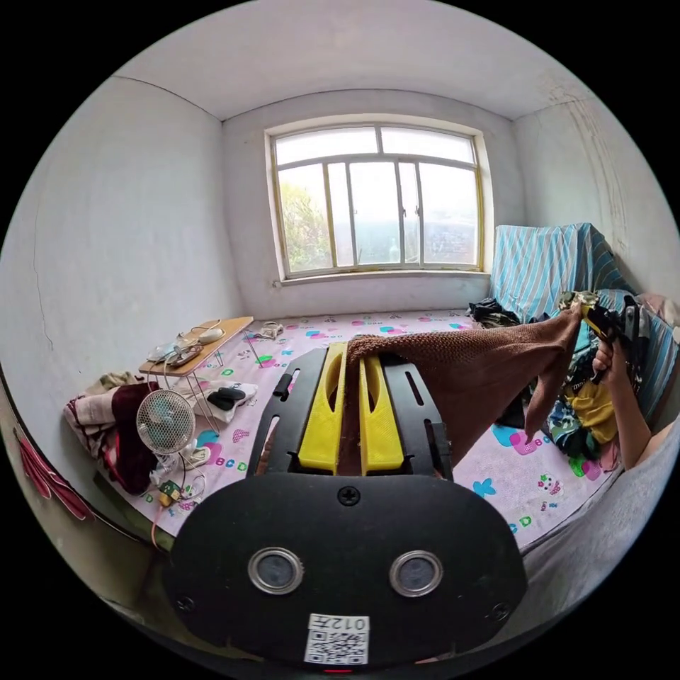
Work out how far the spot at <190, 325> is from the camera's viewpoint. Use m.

1.39 meters

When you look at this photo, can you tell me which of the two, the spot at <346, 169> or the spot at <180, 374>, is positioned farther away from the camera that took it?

The spot at <346, 169>

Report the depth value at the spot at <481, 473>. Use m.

0.51 meters

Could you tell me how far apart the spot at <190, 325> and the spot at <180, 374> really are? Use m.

1.01 meters

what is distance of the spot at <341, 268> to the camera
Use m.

2.16 meters

